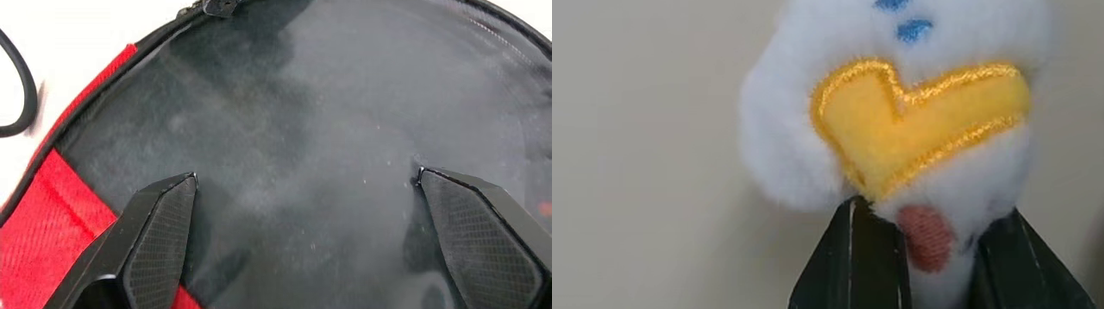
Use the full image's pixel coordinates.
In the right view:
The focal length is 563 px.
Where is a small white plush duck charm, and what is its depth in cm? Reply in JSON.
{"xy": [899, 74], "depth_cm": 7.7}
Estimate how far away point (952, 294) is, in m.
0.074
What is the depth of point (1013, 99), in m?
0.078
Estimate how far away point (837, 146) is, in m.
0.081
